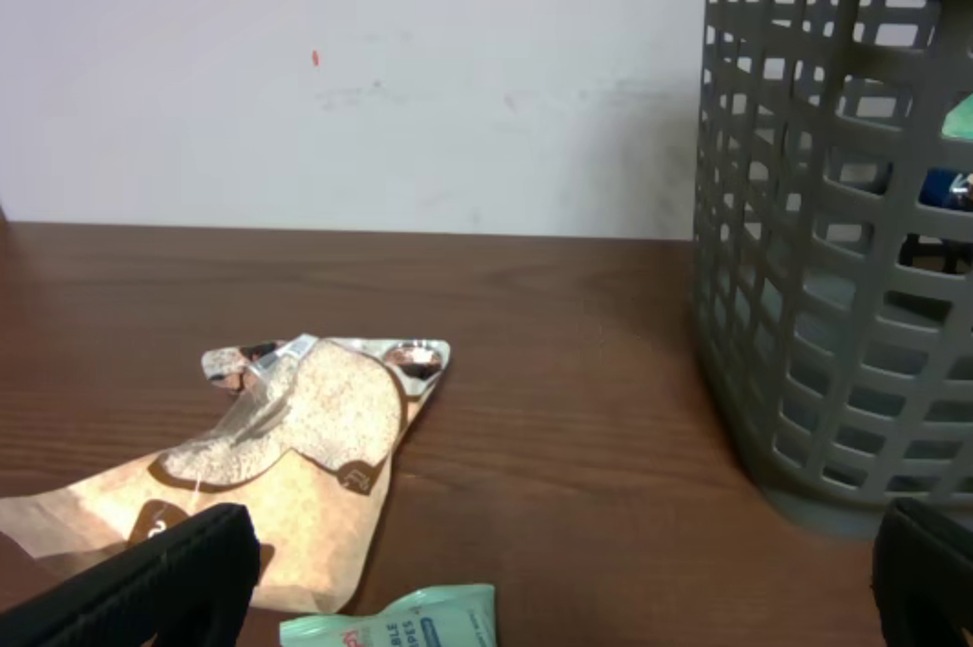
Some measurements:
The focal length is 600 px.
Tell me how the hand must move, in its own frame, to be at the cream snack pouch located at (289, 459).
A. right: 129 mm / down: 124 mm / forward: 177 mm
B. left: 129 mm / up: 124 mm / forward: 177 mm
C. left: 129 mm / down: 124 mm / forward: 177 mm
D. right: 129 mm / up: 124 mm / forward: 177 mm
C
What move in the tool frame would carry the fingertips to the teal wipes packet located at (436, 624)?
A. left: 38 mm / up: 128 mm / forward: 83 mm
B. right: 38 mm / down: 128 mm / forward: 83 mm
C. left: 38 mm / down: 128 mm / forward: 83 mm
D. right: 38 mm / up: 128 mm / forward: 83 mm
C
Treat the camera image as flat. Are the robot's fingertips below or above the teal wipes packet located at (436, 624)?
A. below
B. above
B
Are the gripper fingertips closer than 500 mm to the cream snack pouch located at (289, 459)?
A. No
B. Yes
B
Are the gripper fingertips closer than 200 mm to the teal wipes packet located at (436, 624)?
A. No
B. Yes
B
